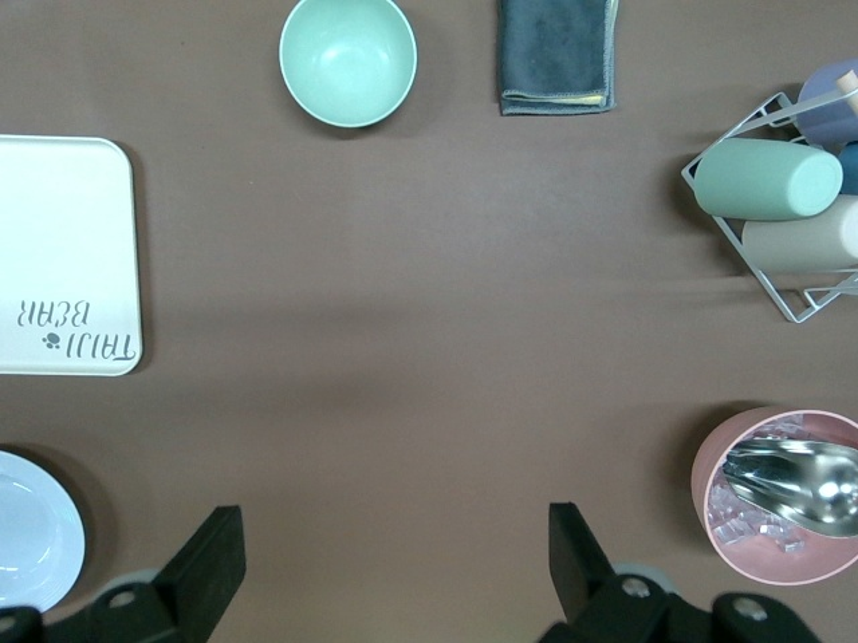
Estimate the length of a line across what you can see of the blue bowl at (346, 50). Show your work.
Physical size ≈ 13.6 cm
Edge pixels: (280, 63), (416, 63)
Apparent size = 416 − 280 = 136 px
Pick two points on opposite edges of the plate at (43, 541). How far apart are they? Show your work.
Physical size ≈ 17.3 cm
Edge pixels: (42, 470), (42, 610)
Apparent size = 610 − 470 = 140 px
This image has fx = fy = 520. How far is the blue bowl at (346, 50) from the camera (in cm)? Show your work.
Distance = focal length × physical size ÷ apparent size = 520 × 13.6 ÷ 136 = 52.0 cm
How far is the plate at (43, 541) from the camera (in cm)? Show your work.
Distance = focal length × physical size ÷ apparent size = 520 × 17.3 ÷ 140 = 64.3 cm
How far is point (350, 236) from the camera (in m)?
0.587
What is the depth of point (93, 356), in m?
0.599
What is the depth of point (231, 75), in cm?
56.0
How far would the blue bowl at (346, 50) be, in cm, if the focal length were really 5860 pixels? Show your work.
Distance = focal length × physical size ÷ apparent size = 5860 × 13.6 ÷ 136 = 586.0 cm
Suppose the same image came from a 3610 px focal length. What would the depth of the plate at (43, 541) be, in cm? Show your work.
Distance = focal length × physical size ÷ apparent size = 3610 × 17.3 ÷ 140 = 446.1 cm
